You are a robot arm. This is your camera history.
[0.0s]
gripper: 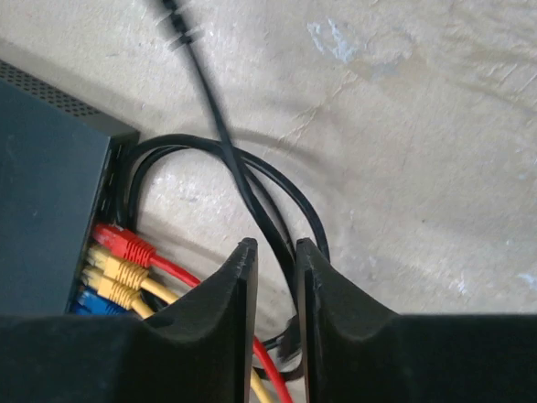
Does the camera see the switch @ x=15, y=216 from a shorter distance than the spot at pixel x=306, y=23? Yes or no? No
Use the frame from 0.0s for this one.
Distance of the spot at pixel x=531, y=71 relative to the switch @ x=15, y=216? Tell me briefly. Somewhere around 26.4cm.
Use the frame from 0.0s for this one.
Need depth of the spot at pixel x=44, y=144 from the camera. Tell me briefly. 20.2cm.
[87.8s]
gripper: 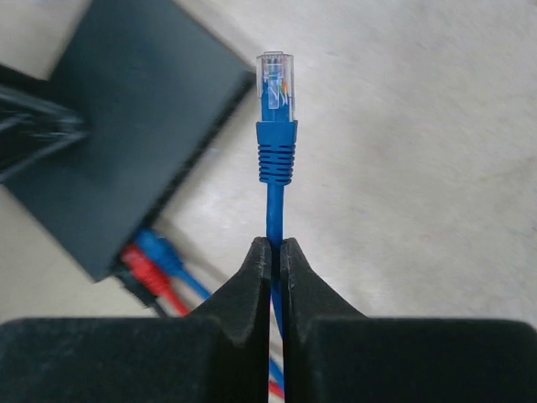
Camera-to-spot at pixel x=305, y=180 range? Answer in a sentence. I'd estimate 22.0cm.
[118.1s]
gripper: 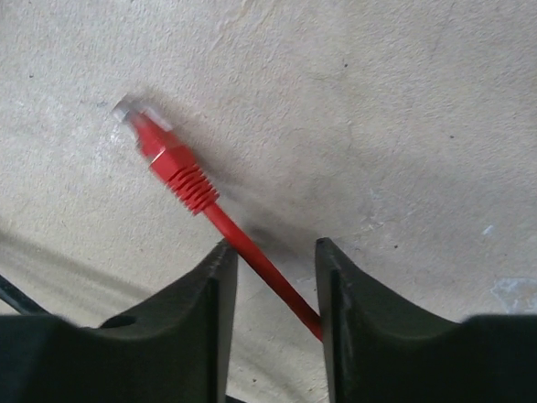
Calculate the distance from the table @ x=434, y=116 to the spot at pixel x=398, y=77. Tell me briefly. approx 1.8cm
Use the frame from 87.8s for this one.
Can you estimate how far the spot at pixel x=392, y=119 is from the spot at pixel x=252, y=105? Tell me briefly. approx 7.6cm
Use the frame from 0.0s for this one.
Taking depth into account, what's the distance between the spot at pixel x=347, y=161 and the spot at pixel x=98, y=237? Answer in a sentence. I get 13.8cm.
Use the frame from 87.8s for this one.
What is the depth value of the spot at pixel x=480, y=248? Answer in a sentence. The camera is 19.7cm from the spot at pixel x=480, y=248.
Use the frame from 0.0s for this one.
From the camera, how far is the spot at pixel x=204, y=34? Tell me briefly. 19.0cm from the camera.
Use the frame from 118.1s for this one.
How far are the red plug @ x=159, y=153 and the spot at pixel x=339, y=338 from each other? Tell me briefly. Approximately 8.0cm.
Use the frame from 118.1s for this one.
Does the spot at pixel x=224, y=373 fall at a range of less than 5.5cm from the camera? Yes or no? No
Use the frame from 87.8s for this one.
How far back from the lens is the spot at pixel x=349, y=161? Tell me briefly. Somewhere near 21.1cm.
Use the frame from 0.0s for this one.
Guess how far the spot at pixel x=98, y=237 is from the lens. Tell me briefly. Approximately 21.7cm.
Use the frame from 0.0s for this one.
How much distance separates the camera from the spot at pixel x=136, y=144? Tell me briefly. 21.3cm from the camera.
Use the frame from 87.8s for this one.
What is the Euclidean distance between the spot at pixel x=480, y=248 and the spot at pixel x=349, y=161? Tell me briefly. 8.0cm
